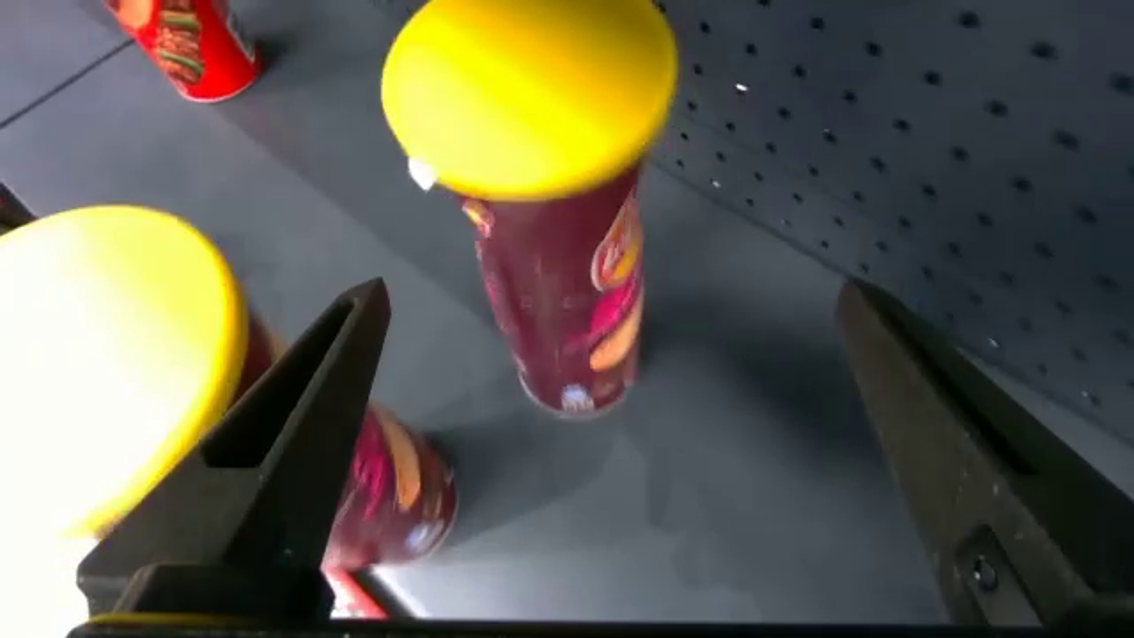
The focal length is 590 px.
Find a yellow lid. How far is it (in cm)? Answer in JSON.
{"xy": [528, 82], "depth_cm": 13.9}
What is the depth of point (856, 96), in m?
0.26
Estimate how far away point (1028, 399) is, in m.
0.31
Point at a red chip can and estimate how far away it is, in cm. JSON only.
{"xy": [190, 38], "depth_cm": 39.1}
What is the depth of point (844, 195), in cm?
30.8
